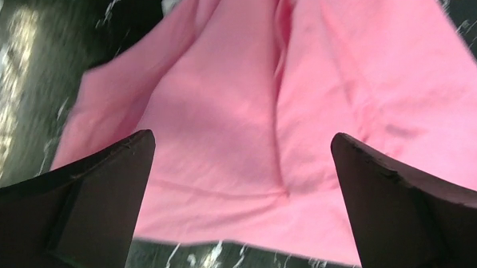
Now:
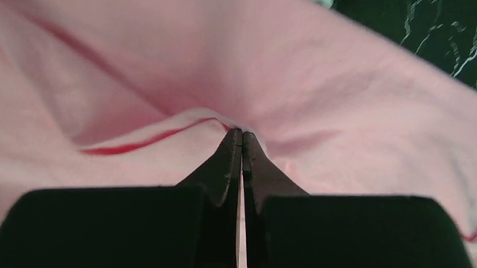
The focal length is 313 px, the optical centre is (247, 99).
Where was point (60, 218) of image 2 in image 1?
on the gripper
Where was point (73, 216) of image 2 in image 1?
on the gripper
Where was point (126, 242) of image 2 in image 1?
on the gripper
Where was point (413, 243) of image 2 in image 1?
on the gripper
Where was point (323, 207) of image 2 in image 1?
on the gripper
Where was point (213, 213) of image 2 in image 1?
on the gripper
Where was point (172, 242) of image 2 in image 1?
on the gripper
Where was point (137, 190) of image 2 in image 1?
on the gripper
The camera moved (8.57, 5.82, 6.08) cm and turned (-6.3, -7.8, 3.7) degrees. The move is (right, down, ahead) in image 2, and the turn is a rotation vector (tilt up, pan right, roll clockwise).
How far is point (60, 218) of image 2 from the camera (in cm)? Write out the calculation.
Same point in image 1: it moves with the camera, so can't triangulate
Depth ≈ 3.3 cm
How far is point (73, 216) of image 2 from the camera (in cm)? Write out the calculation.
Same point in image 1: it moves with the camera, so can't triangulate
Depth ≈ 3.3 cm
